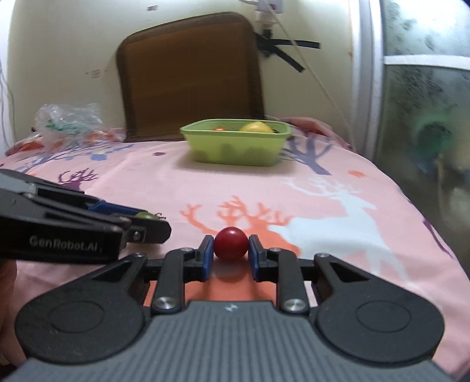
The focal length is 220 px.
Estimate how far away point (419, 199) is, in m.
0.33
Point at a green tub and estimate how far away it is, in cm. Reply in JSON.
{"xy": [235, 147], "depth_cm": 31.3}
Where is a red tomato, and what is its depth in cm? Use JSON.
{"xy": [231, 243], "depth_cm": 13.4}
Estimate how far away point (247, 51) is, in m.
0.46
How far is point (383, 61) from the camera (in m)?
0.38
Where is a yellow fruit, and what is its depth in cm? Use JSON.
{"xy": [255, 127], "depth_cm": 32.0}
